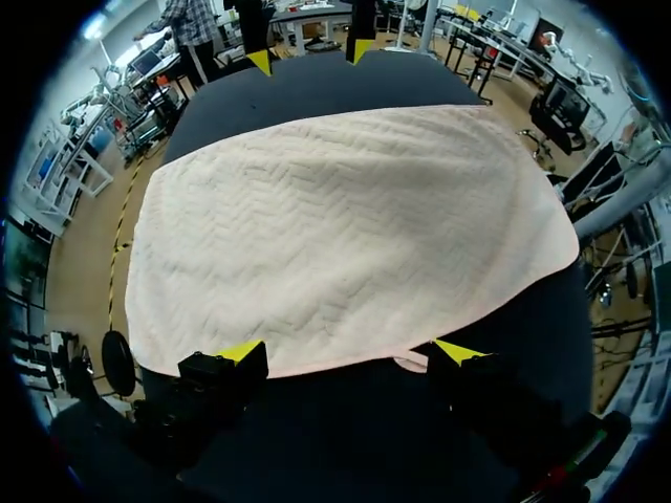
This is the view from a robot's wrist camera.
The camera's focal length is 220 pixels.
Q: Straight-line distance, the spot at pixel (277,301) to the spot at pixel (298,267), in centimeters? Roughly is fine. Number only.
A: 4
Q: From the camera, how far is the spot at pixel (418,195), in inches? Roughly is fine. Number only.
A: 9
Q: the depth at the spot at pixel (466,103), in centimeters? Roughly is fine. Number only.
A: 31
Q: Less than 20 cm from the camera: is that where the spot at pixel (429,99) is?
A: No.
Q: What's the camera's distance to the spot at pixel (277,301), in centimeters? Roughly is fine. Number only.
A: 20
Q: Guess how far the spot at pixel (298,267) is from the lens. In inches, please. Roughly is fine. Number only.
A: 8
